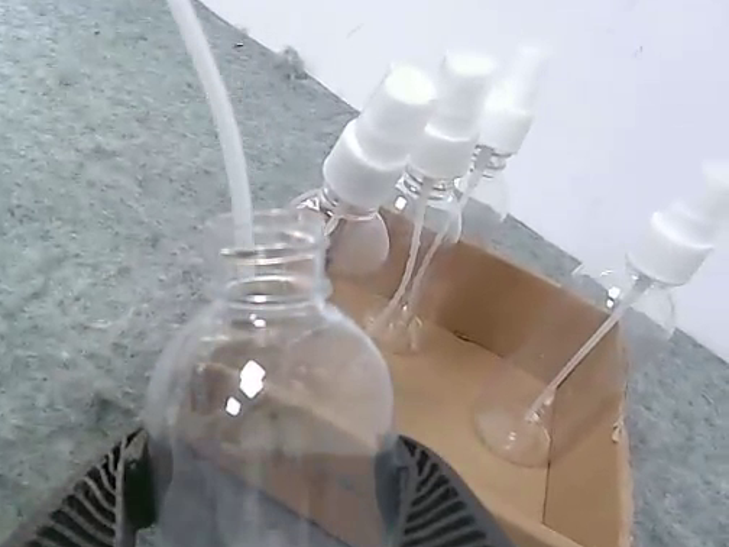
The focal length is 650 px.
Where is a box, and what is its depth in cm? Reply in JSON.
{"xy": [566, 514], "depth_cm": 25.9}
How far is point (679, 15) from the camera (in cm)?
36.7
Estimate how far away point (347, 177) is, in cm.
19.4
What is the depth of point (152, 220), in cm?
33.6
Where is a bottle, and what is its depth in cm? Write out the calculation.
Pixel: (271, 413)
Opposite edges: (151, 436), (392, 432)
Apparent size = sqrt((392 - 151)**2 + (436 - 432)**2) = 241 px
Real size ~ 4.4 cm
Distance = focal length * real size / apparent size = 650 * 4.4 / 241 = 11.9 cm
